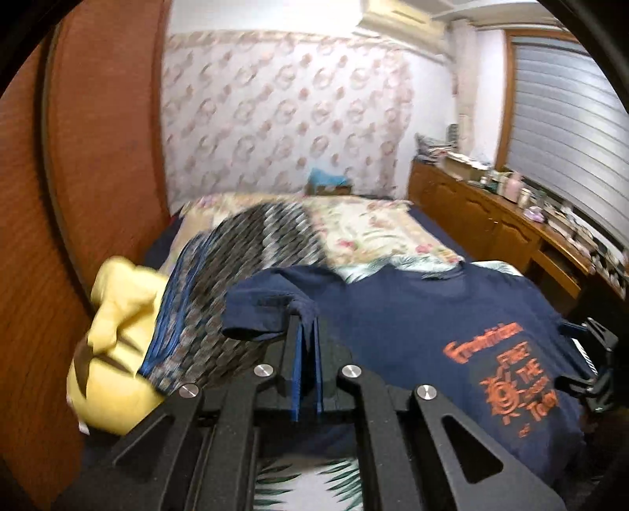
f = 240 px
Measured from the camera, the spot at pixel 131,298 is 14.5 inches away.
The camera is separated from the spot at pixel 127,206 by 26.8 inches.
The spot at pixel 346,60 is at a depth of 58.2 inches.
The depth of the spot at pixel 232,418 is 2.1 inches.
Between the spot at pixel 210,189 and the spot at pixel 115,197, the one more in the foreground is the spot at pixel 115,197.
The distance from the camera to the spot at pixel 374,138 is 75.4 inches.
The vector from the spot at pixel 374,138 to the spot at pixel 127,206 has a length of 78.0 inches.
